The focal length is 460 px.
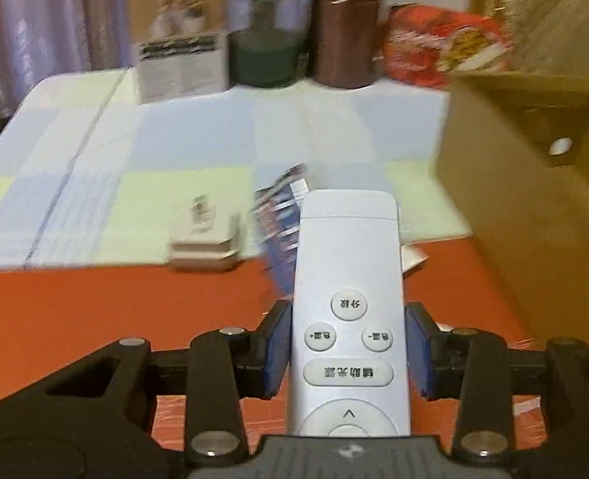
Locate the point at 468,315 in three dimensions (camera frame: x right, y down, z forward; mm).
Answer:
(143, 66, 361)

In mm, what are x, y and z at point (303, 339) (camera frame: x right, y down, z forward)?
(2, 32, 145)

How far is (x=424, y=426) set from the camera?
0.29m

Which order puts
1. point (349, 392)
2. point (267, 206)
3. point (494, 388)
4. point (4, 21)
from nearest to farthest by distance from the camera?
point (494, 388) < point (349, 392) < point (267, 206) < point (4, 21)

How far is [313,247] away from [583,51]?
86.4 cm

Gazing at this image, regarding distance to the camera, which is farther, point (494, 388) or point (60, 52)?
point (60, 52)

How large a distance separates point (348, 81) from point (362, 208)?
53.9cm

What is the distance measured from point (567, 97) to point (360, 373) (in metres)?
0.47

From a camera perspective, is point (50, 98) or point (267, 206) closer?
point (267, 206)

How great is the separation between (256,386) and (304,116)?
1.739ft

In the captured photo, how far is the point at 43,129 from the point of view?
0.56m

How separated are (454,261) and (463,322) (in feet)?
0.23

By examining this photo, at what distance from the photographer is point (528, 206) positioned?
319mm

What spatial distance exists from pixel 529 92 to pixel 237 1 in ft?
1.32

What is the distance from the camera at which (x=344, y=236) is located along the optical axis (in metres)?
0.17

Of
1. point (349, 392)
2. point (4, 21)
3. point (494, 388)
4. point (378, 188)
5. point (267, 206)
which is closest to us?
point (494, 388)

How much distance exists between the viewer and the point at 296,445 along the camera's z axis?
0.211ft

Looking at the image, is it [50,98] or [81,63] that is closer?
[50,98]

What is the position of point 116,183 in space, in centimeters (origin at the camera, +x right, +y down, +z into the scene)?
(-19.8, -5.9, 48.3)

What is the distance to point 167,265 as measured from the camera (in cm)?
40.1

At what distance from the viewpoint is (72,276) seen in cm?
38.4

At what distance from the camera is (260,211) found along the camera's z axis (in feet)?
1.22

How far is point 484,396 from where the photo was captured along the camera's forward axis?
0.07 meters
